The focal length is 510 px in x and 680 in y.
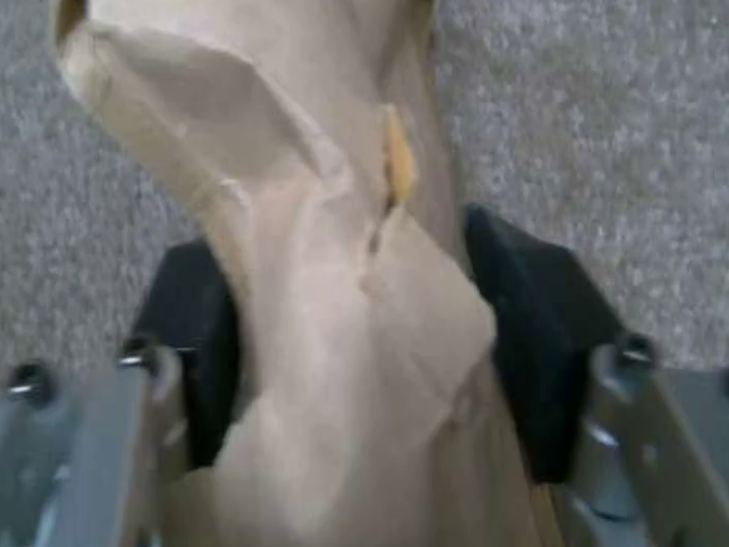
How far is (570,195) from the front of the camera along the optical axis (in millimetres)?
132

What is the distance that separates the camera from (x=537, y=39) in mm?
138

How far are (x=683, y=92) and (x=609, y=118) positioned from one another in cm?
2.1

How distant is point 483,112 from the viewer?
134mm

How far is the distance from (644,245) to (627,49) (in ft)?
0.13

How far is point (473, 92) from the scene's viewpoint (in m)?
0.14

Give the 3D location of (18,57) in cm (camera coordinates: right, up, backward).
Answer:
(-9.1, 4.3, -12.5)

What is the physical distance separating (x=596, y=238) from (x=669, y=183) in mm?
22

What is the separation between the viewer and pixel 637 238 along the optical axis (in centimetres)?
13.2

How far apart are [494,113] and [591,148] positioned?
25mm

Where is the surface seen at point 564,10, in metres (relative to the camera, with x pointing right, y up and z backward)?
(0.054, 0.053, -0.140)

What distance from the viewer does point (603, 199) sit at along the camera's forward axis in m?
0.13

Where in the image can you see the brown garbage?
[264, 130]

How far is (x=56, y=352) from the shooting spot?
11.6 centimetres

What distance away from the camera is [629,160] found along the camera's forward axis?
0.442 feet
